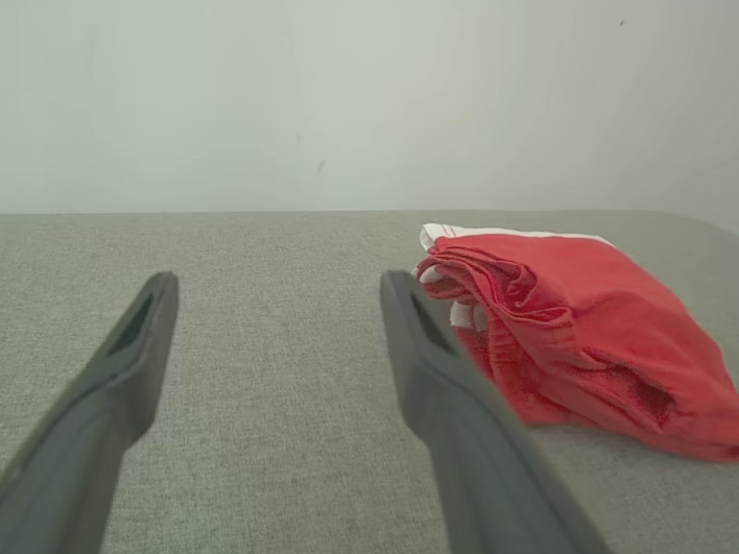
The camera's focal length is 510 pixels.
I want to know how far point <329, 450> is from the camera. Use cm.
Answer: 23.7 centimetres.
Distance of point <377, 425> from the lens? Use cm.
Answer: 25.6 centimetres.
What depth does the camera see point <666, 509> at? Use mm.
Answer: 257 millimetres.
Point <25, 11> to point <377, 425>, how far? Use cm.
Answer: 53.2 centimetres.
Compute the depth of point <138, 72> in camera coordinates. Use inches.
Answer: 20.3 inches.
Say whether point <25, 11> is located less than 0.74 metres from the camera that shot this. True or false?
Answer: True.
